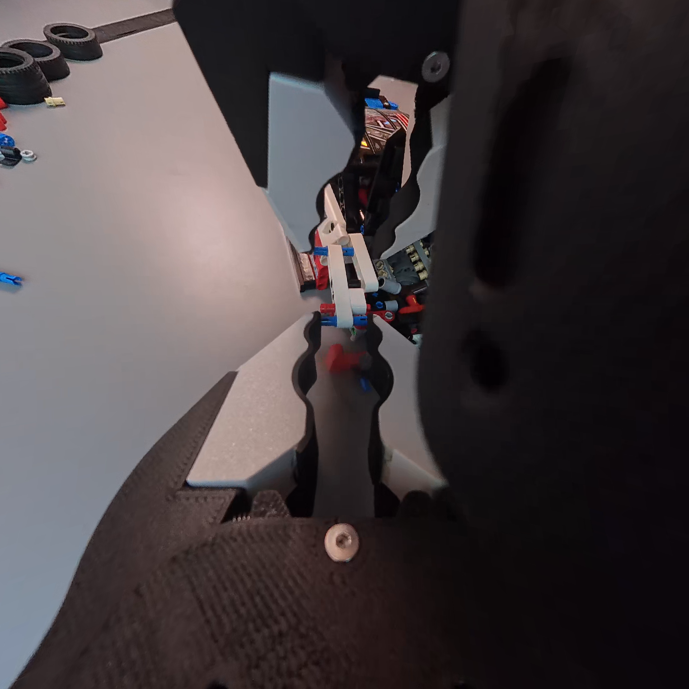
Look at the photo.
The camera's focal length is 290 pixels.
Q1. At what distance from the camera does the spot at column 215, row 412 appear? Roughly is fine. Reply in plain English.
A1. The estimated depth of the spot at column 215, row 412 from the camera is 0.08 metres.

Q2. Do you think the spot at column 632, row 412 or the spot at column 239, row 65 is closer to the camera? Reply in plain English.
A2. Comparing the spot at column 632, row 412 and the spot at column 239, row 65, the smaller distance from the camera belongs to the spot at column 632, row 412.

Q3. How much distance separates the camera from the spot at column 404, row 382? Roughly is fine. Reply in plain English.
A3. The camera sees the spot at column 404, row 382 at a depth of 0.09 metres.

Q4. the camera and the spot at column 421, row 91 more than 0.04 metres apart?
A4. Yes.

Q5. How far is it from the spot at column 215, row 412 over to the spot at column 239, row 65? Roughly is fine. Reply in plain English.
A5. From the spot at column 215, row 412 to the spot at column 239, row 65 it is 0.08 metres.

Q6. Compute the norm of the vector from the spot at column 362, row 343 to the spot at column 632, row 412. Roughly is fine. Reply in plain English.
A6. Measured point to point, the spot at column 362, row 343 and the spot at column 632, row 412 are 0.16 metres apart.

